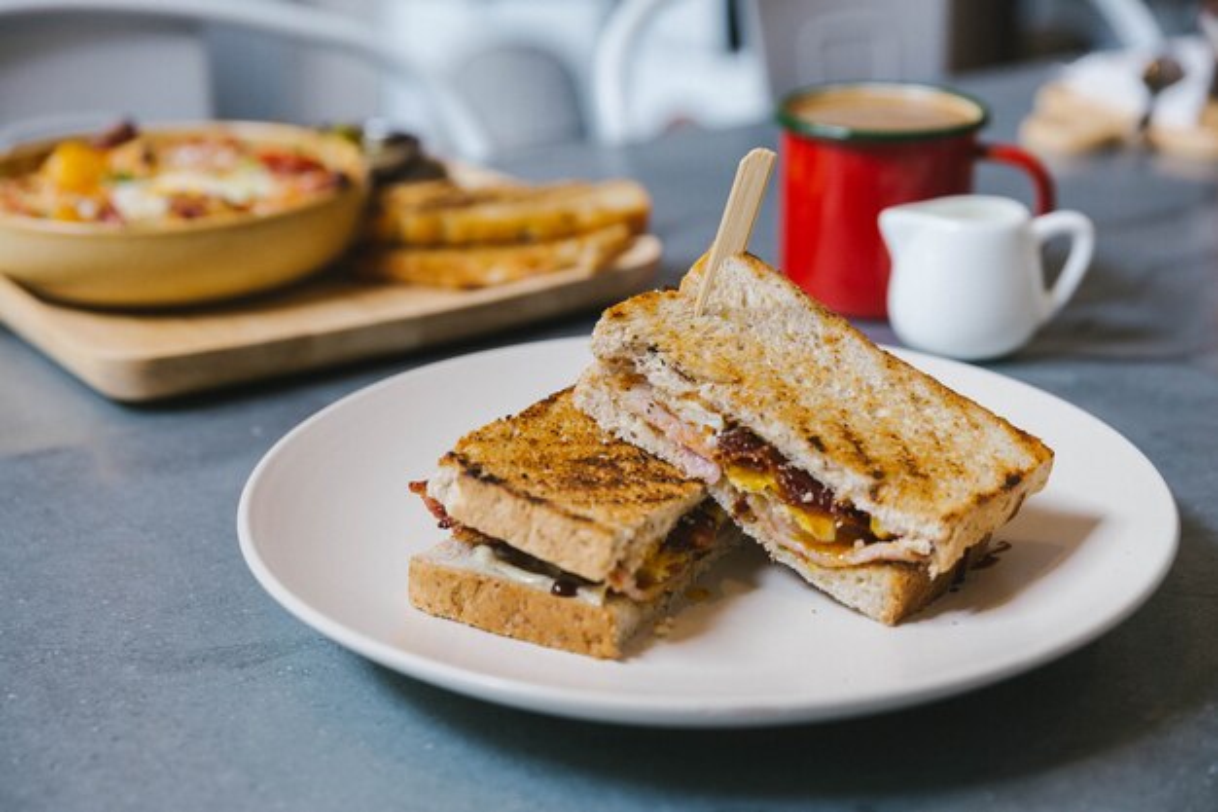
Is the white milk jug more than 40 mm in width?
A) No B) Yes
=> B
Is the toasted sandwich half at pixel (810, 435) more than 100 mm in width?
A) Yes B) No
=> B
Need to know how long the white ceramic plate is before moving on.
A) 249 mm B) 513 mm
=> A
